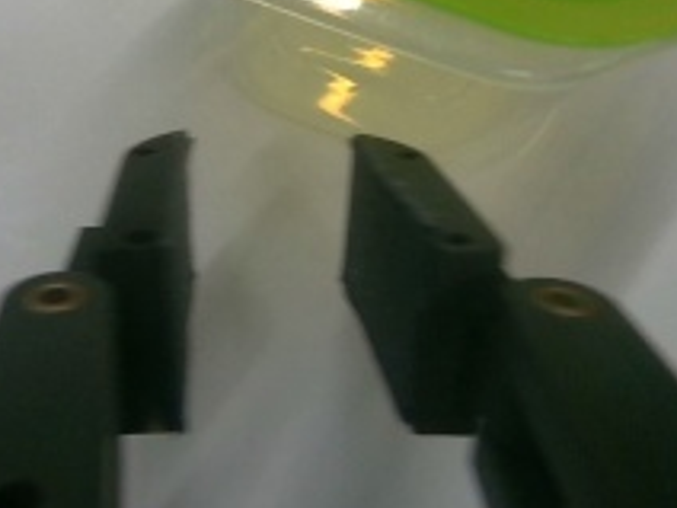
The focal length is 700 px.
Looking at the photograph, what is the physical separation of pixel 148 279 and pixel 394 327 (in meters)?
0.032

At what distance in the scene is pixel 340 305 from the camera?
5.18 inches

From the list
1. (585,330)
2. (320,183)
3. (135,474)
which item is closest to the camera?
(585,330)

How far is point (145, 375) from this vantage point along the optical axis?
3.30 inches

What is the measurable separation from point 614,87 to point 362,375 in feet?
0.286

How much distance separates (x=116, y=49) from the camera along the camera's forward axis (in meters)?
0.143

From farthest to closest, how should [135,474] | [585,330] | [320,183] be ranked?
[320,183] → [135,474] → [585,330]

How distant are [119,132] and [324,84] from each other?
0.147 feet

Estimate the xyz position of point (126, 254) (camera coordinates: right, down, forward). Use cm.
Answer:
(-2.5, 0.0, 7.8)

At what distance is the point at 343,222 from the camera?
0.452 ft

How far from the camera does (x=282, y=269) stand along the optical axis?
132 millimetres

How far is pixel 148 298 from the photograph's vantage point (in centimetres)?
8.0

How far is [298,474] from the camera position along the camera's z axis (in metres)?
0.119

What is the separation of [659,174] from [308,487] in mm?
97

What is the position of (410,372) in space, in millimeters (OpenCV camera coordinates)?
(8, 14, 88)

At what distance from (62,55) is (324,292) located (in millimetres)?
76

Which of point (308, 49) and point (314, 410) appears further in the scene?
point (308, 49)

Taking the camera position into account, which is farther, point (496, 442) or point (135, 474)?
point (135, 474)

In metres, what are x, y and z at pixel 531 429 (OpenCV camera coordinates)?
(0.017, 0.016, 0.069)

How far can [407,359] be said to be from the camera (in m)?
0.089

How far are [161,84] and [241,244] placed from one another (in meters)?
0.040

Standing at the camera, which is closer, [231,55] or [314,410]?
[314,410]

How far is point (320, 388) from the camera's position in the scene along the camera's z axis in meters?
0.125
